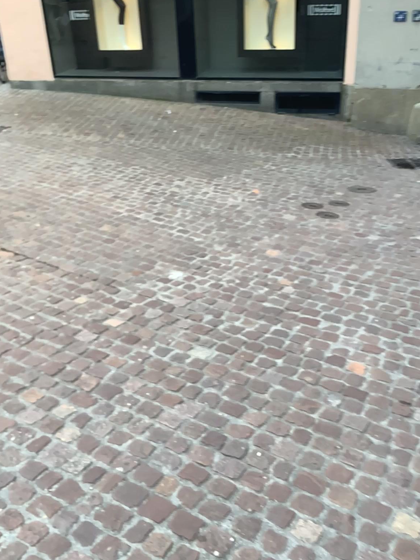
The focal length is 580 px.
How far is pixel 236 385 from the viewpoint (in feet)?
8.62

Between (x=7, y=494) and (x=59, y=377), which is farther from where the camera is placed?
(x=59, y=377)

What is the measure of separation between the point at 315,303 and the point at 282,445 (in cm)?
133

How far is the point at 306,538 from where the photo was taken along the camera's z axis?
72.3 inches

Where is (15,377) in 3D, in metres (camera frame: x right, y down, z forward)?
(-0.88, 0.44, 2.62)

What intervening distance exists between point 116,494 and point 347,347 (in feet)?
4.87

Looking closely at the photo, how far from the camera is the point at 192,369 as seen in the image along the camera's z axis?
2.74m

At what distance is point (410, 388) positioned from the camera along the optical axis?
2638 mm

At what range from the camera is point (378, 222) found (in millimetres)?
4844

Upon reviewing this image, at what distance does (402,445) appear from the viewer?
226 centimetres

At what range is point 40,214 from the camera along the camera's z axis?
4.78 m

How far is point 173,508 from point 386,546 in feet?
2.26

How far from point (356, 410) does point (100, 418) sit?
3.54 ft

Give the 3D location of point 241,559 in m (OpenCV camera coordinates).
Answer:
(0.10, 0.85, 1.75)

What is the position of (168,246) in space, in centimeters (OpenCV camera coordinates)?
(-31, -24, 427)

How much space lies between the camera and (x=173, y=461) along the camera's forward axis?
2.14 metres

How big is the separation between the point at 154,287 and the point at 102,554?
2018 millimetres

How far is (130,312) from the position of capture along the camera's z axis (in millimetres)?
3281

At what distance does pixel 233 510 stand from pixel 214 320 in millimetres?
1402

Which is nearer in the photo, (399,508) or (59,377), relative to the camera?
(399,508)
